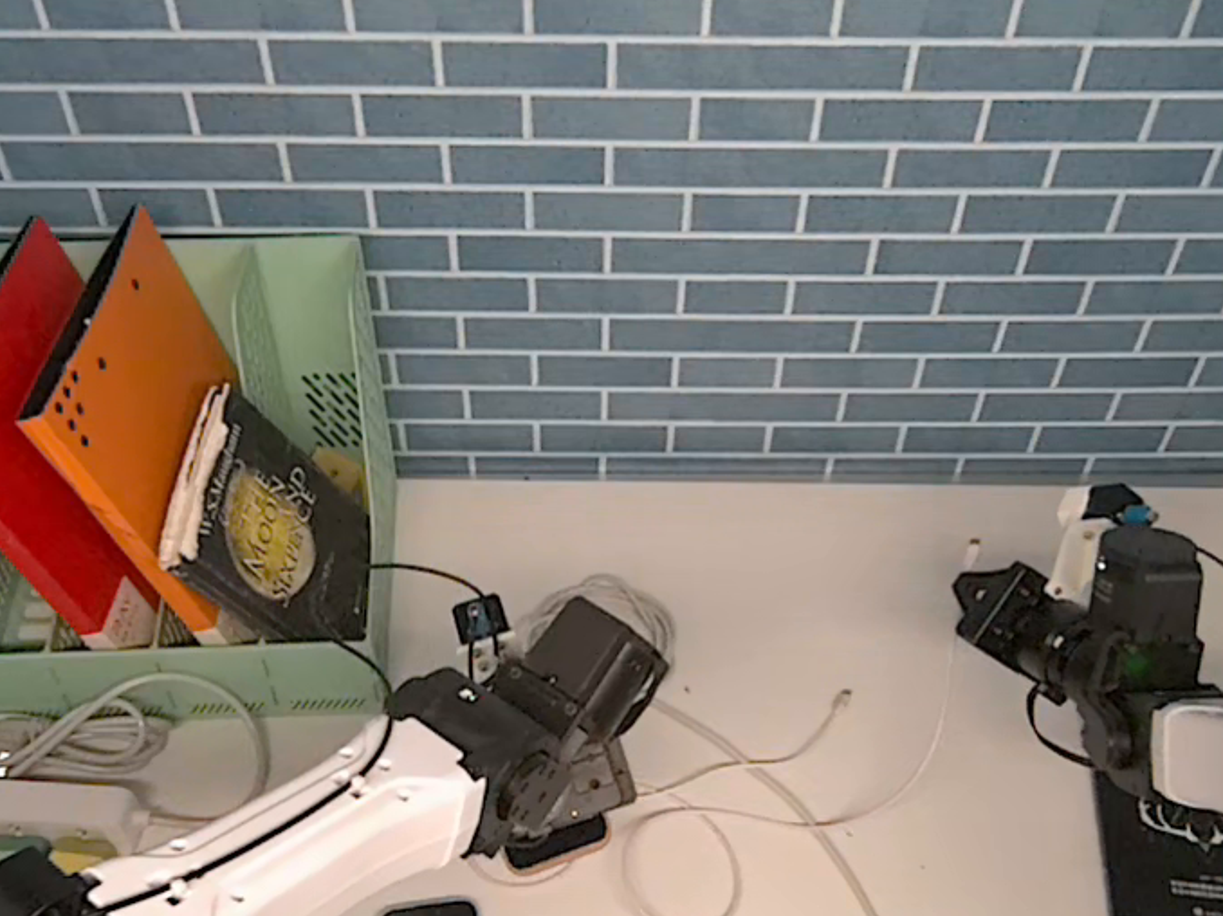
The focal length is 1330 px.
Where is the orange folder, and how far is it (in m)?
(123, 410), 0.954 m
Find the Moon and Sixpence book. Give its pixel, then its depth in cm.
(267, 543), 99.6 cm
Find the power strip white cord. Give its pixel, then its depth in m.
(71, 734), 1.009 m
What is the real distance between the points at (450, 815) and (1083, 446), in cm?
87.5
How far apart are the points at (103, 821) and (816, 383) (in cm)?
68.9
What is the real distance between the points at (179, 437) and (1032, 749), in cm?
64.1
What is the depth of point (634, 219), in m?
1.05
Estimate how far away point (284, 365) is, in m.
1.11
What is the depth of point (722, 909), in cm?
96.2
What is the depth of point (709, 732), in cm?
106.3
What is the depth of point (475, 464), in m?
1.27
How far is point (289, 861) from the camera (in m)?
0.53
